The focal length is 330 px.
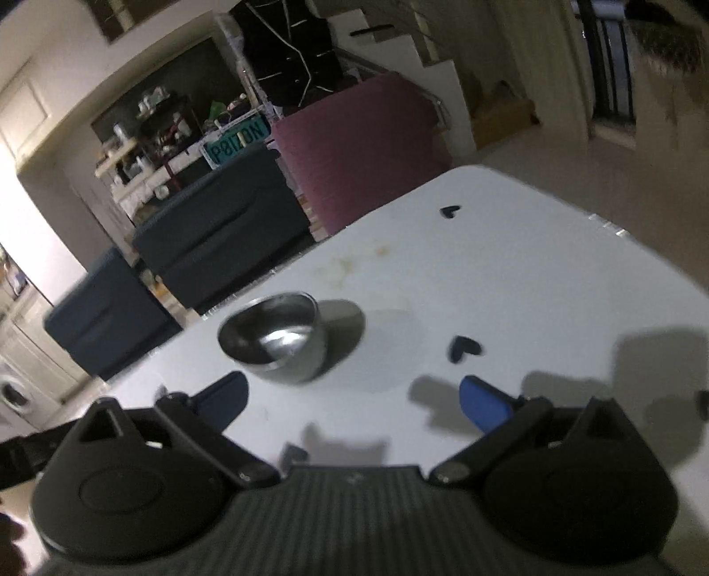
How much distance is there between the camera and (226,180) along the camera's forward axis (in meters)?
0.639

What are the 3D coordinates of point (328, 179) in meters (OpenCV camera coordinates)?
(-0.134, -0.605, 1.566)

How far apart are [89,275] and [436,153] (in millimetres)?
1880

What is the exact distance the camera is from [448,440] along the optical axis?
21.8 cm

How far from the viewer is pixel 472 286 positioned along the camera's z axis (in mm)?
304

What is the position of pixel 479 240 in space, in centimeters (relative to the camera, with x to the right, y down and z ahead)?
(13.6, -6.6, 34.1)

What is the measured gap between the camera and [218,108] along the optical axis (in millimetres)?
1553

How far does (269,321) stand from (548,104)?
2.493m

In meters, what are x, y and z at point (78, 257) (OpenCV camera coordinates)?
(-1.653, -0.261, 1.437)

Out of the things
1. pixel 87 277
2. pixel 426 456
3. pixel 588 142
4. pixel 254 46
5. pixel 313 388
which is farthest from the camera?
pixel 588 142

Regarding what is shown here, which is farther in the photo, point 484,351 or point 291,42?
point 291,42

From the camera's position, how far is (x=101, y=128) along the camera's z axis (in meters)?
1.381

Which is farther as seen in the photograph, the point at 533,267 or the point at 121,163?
the point at 121,163

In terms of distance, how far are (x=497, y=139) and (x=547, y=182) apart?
0.673 meters

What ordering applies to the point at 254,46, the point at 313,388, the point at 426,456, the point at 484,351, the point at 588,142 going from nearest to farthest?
the point at 426,456
the point at 484,351
the point at 313,388
the point at 254,46
the point at 588,142

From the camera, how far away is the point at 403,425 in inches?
9.47

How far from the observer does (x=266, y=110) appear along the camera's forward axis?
1.460m

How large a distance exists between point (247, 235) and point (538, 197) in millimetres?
605

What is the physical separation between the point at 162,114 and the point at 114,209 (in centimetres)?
78.2

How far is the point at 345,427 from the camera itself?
0.257m

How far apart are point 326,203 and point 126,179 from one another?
119.2 cm

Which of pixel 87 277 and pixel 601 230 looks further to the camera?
pixel 87 277

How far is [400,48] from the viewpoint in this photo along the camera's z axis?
1423 mm
